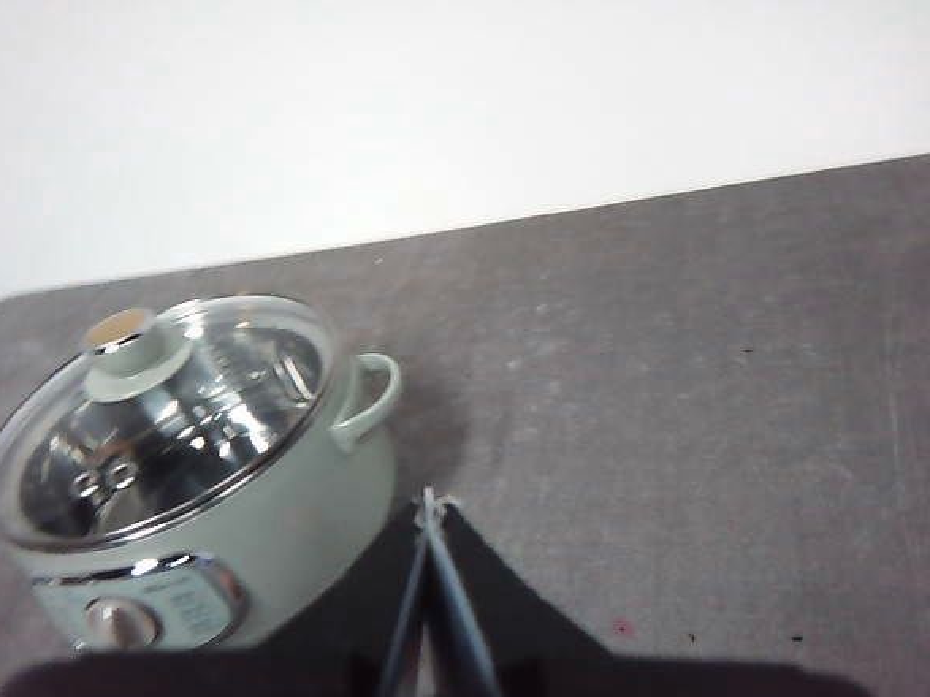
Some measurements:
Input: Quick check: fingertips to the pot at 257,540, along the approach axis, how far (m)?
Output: 0.218 m
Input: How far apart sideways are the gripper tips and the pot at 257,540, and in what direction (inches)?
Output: left 3.8 in
